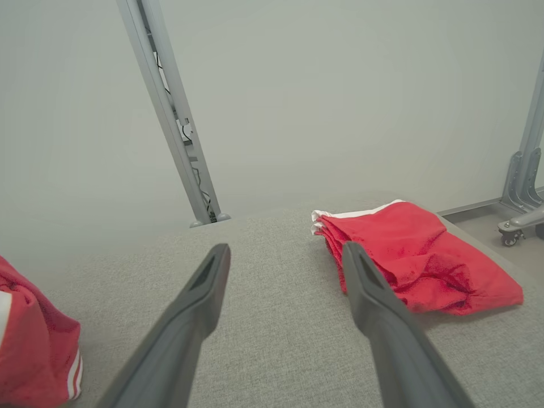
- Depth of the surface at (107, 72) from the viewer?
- 619 millimetres
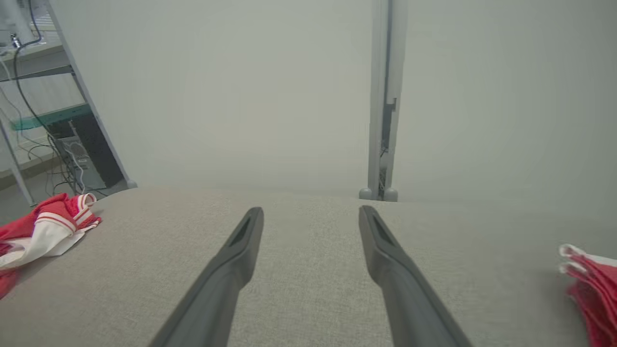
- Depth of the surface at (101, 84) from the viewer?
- 803 millimetres
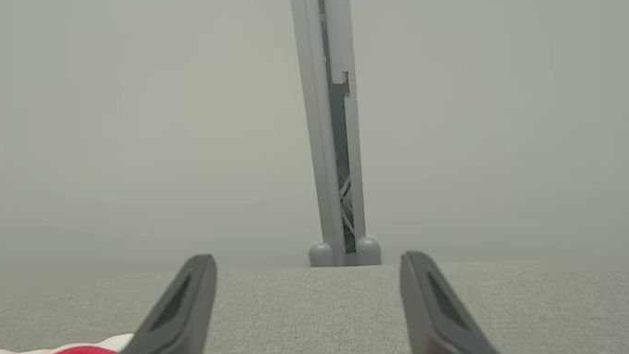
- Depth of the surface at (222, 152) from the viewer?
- 705 millimetres
